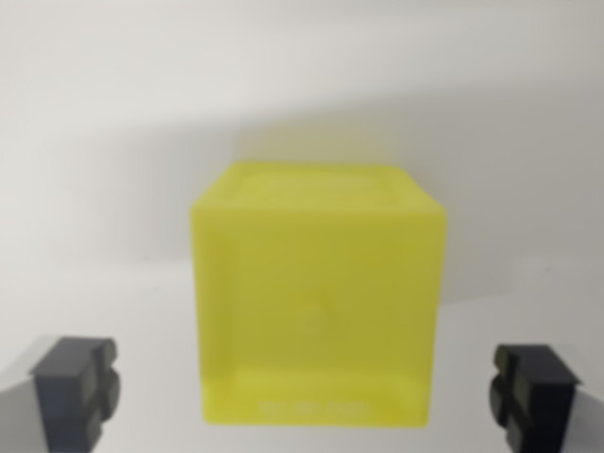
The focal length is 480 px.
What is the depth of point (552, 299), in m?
0.165
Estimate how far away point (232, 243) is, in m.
0.103
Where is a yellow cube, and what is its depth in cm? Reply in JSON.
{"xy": [317, 257], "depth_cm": 10.5}
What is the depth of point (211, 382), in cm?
11.2
